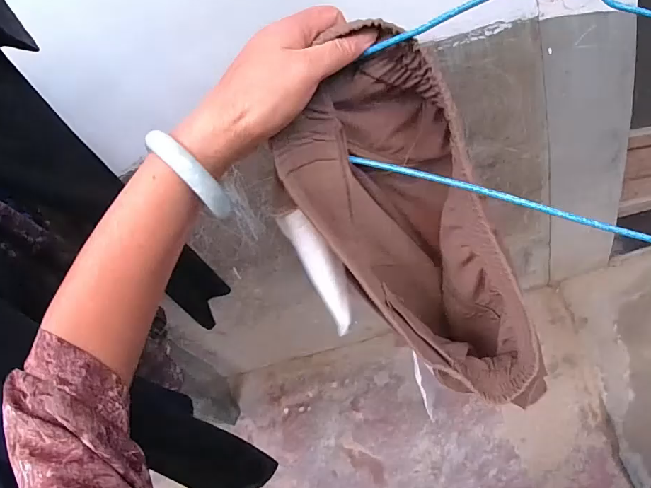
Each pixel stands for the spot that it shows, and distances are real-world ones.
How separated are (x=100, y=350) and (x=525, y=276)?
1455 millimetres

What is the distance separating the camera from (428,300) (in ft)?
1.527

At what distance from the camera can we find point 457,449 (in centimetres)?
127.1

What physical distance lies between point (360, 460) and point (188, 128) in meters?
1.400

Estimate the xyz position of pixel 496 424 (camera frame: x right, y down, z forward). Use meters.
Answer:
(0.554, 0.589, 1.258)

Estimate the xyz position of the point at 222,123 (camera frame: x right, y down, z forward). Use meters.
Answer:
(-0.061, -0.070, 0.240)

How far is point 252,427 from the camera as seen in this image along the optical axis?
1612mm

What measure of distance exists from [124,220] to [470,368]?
34.9 centimetres

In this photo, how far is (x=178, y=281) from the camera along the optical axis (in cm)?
79.2

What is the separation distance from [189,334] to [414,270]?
1274 mm

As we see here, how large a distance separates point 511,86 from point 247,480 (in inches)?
37.91

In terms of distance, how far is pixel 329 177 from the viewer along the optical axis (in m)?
0.306

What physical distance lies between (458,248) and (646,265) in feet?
4.674

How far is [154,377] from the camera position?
3.035 ft

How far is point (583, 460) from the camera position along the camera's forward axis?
1065mm

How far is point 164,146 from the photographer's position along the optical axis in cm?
23.8

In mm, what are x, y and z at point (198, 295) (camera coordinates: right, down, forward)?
(-248, 92, 815)

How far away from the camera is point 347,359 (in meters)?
1.600
